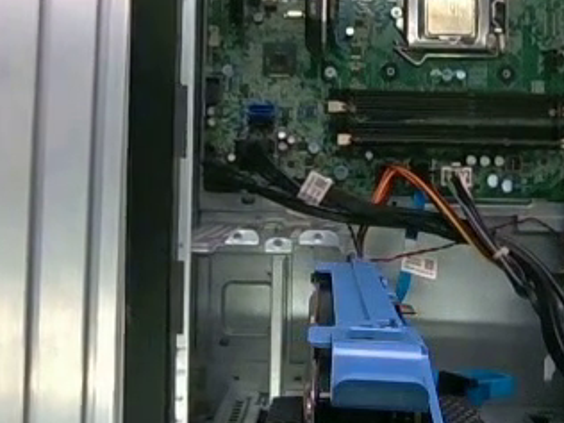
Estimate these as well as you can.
> Any idea how far the spot at (100, 404) is from the spot at (33, 391), in m? A rough figure will do. Number only.
0.05
> The spot at (33, 391) nearer to the lens than the spot at (295, 193)? Return a boolean.
false
> Compute the depth of the spot at (354, 11) in camera coordinates. I need it in m. A rough figure will do. Number only.
0.45
